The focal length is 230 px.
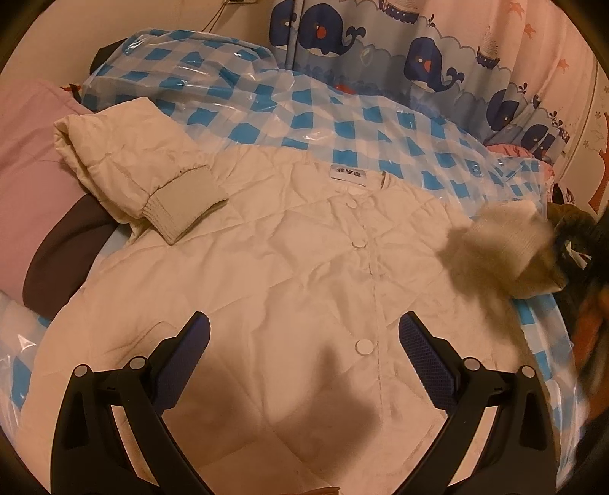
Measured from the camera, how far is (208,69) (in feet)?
1.321

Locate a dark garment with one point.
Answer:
(64, 259)

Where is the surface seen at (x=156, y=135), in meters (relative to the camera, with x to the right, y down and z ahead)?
(-0.187, -0.146, 0.234)

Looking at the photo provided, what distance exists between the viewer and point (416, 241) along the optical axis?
0.314m

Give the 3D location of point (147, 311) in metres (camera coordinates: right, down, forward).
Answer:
(-0.131, 0.053, 0.165)

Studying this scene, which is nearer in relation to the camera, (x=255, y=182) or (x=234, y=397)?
(x=234, y=397)

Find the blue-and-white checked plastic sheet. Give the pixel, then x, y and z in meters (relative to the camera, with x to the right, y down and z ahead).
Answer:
(342, 126), at (0.100, -0.300, 0.515)

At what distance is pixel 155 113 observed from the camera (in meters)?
0.245

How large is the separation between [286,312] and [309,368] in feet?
0.168

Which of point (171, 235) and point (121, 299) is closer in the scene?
point (121, 299)

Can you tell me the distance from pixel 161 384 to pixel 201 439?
0.094 metres

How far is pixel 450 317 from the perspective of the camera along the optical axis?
0.228 meters

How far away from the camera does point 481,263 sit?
28.7 cm

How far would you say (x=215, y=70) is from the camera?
0.413m

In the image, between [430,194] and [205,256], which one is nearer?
[205,256]

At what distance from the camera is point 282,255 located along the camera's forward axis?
24.3 cm

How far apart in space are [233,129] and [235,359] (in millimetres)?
439

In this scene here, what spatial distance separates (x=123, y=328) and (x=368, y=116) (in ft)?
2.177

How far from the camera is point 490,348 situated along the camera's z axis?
0.202 metres
